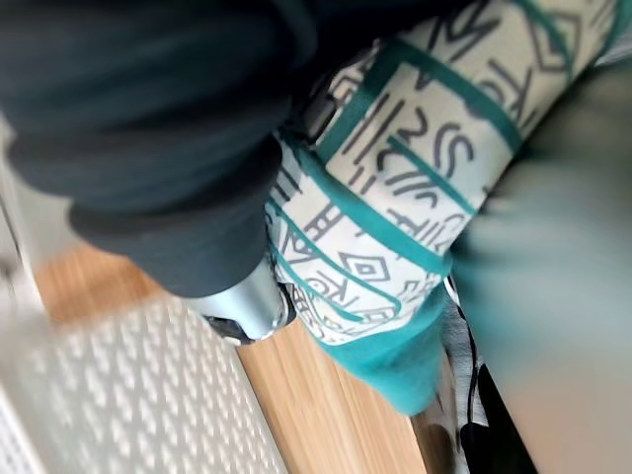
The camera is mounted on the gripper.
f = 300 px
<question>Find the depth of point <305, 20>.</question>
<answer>Close to 6.2 cm.</answer>
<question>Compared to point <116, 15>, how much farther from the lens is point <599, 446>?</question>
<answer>4.7 cm more distance.</answer>
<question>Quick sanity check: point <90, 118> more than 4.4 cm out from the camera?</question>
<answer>Yes.</answer>
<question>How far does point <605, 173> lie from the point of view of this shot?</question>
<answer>Approximately 9.3 cm.</answer>
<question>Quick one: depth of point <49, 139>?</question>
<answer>Roughly 7.8 cm.</answer>
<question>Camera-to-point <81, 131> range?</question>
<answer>Around 7.6 cm.</answer>
